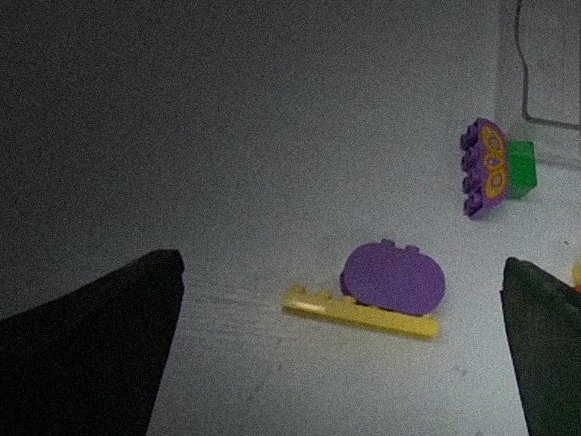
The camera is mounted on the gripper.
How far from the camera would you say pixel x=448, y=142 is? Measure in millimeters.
413
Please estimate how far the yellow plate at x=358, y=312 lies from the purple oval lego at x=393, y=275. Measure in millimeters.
31
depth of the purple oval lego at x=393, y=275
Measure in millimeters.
359
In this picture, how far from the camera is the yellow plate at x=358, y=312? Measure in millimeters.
355
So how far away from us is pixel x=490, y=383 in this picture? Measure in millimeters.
374
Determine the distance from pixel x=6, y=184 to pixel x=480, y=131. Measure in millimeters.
308
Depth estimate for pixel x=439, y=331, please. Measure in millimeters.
382
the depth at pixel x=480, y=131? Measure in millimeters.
382
